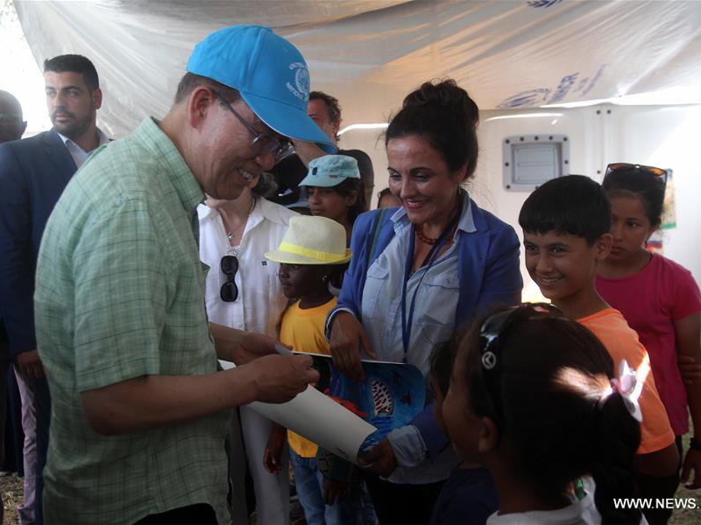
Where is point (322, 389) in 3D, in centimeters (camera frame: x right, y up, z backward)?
(-9, -42, -201)

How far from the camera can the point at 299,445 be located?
8.40ft

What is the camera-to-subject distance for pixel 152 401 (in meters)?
1.14

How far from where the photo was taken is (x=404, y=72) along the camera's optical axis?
4599 millimetres

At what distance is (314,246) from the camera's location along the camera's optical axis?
8.33 ft

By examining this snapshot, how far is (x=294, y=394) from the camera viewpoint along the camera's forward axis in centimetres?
139

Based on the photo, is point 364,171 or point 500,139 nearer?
point 364,171

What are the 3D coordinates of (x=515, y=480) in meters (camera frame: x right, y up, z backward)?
(0.32, -0.42, -1.17)

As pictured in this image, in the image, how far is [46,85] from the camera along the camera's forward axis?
10.8ft

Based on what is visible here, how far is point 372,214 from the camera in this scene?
2.12 meters

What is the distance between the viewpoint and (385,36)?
425 centimetres

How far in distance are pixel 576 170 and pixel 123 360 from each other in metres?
5.31

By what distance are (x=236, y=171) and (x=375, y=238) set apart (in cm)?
79

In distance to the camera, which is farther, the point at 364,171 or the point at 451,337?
the point at 364,171

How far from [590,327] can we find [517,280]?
255mm

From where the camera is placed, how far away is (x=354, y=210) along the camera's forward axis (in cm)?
323

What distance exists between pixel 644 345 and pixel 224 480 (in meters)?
1.68

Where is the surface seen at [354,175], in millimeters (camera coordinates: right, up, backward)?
(20, 446, -3123)

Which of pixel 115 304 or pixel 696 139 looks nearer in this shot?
pixel 115 304

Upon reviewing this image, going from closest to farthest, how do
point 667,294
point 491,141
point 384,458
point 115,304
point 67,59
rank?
point 115,304
point 384,458
point 667,294
point 67,59
point 491,141

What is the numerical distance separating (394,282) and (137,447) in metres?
0.95

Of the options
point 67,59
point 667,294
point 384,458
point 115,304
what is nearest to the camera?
point 115,304

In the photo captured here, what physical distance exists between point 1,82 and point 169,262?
28.3 feet
